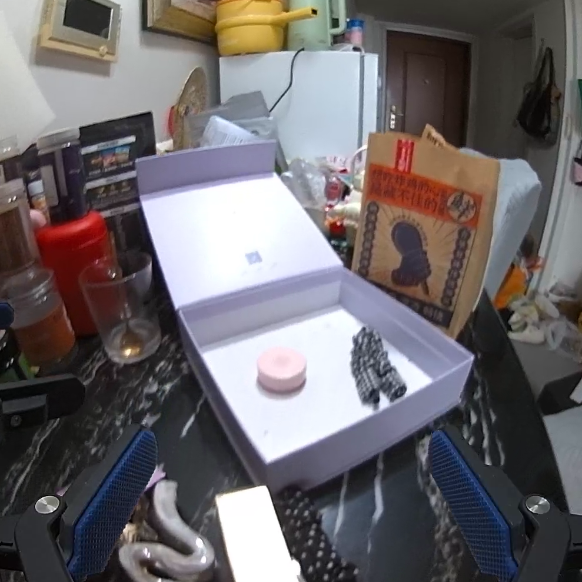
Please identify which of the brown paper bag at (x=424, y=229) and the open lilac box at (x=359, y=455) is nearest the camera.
open lilac box
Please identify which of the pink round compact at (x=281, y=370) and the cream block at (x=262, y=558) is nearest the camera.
cream block
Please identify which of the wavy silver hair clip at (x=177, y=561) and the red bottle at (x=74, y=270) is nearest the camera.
wavy silver hair clip
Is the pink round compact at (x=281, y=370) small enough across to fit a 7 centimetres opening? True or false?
true
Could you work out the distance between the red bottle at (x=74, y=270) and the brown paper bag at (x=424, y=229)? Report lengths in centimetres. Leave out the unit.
41.8
